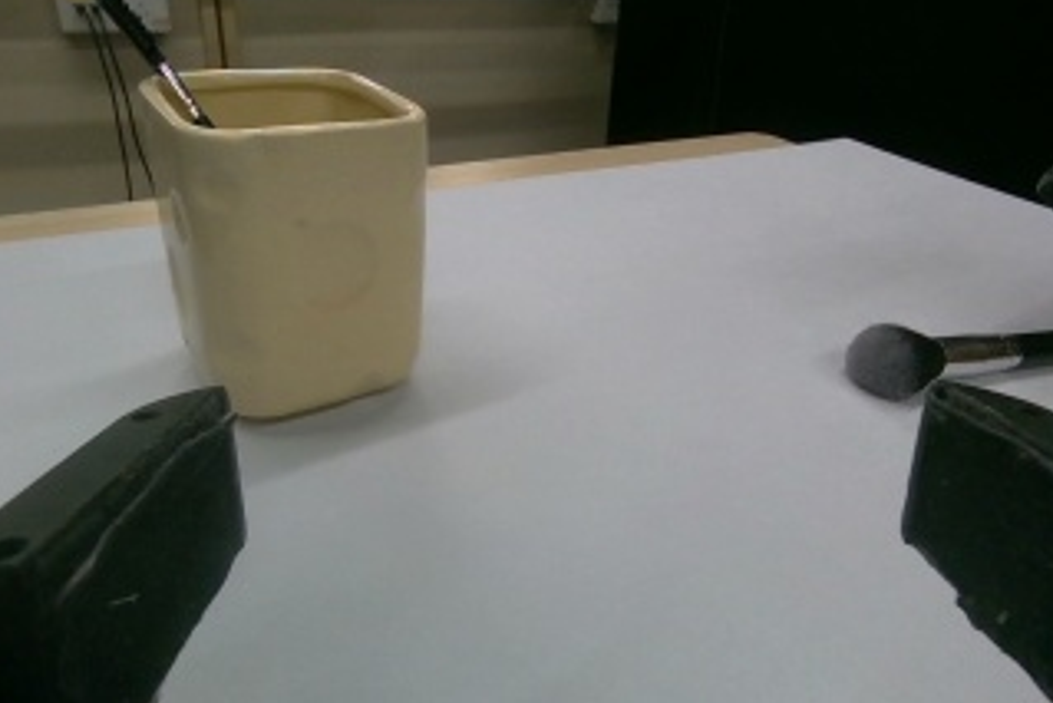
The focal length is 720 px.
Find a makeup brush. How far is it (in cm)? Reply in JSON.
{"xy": [896, 358], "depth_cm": 31.0}
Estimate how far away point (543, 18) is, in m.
1.70
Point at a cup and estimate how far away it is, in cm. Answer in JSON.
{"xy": [288, 189], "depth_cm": 21.9}
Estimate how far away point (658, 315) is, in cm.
36.5
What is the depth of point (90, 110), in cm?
126.6
